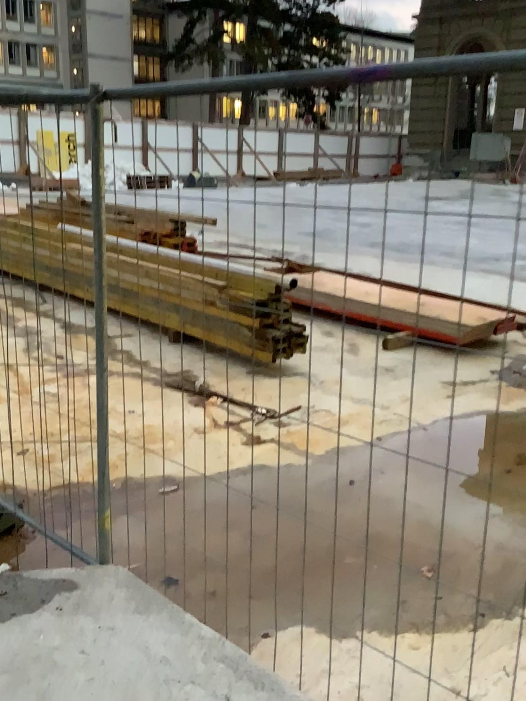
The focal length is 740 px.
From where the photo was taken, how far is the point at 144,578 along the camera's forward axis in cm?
321

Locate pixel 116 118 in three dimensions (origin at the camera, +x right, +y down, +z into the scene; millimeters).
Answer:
(-463, -732, 2341)

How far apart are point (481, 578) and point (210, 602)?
3.66 ft

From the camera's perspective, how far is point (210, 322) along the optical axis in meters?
2.26

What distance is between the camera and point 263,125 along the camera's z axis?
1959mm

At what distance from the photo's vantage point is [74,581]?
262 centimetres

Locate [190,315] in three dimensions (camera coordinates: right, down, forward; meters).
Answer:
(-0.23, -0.11, 2.31)

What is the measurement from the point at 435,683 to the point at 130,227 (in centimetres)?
182

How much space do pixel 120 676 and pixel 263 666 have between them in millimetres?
640

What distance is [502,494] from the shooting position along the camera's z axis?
393cm

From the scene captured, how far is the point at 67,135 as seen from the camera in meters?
2.58

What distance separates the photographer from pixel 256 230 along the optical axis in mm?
2037

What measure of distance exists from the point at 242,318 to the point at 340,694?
131 cm

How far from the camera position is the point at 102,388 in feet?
8.50

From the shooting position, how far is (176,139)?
220cm

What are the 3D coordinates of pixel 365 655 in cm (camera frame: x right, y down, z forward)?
(36, 108, 263)

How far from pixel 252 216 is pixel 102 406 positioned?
3.18 feet

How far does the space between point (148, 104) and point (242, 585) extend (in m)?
1.84
